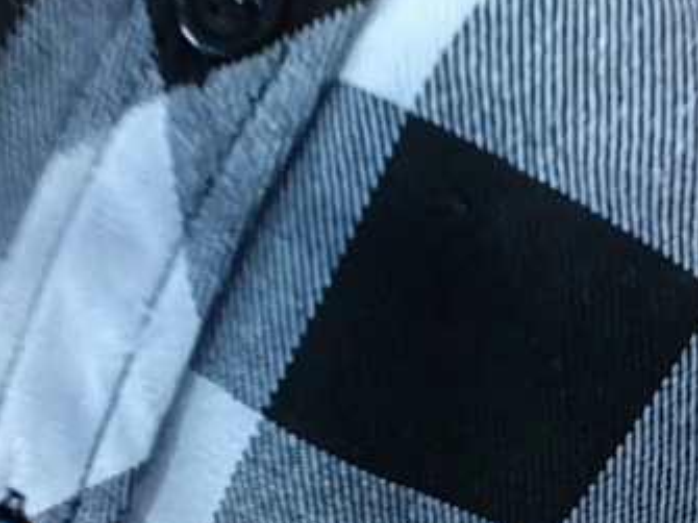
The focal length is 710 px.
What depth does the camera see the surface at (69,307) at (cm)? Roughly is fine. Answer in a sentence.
Measured from the camera, the surface at (69,307) is 11 cm away.
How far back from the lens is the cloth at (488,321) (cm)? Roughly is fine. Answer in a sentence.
The cloth at (488,321) has a depth from the camera of 10 cm.
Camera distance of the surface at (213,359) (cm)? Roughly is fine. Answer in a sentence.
Looking through the camera, the surface at (213,359) is about 11 cm away.
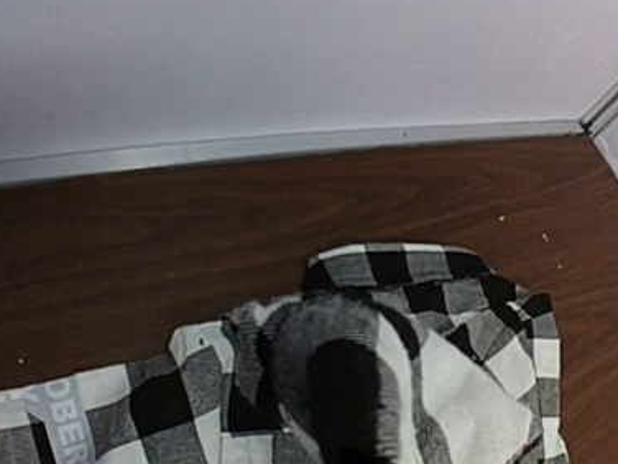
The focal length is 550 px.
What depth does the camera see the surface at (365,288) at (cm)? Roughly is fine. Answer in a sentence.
Measured from the camera, the surface at (365,288) is 41 cm away.
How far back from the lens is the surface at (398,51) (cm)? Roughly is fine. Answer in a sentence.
The surface at (398,51) has a depth from the camera of 47 cm.
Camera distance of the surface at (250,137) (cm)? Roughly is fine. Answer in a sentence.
Looking through the camera, the surface at (250,137) is about 49 cm away.
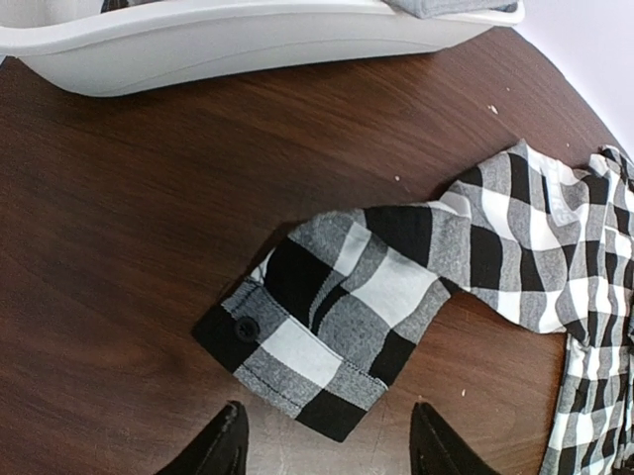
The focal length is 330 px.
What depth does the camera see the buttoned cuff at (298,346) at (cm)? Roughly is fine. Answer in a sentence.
Measured from the camera, the buttoned cuff at (298,346) is 16 cm away.
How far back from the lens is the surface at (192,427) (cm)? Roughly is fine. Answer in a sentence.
The surface at (192,427) has a depth from the camera of 14 cm.
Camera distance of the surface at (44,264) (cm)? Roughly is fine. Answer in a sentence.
Looking through the camera, the surface at (44,264) is about 13 cm away.
